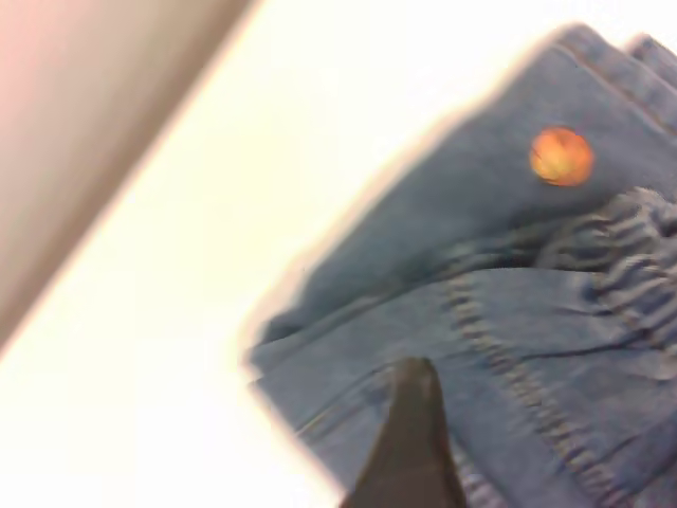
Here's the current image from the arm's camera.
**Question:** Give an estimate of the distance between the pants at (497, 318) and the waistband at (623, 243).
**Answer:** Close to 66 mm.

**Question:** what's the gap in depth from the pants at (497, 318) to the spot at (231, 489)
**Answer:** About 56 mm further away.

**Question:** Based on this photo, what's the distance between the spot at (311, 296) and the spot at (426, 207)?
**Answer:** Approximately 79 mm.

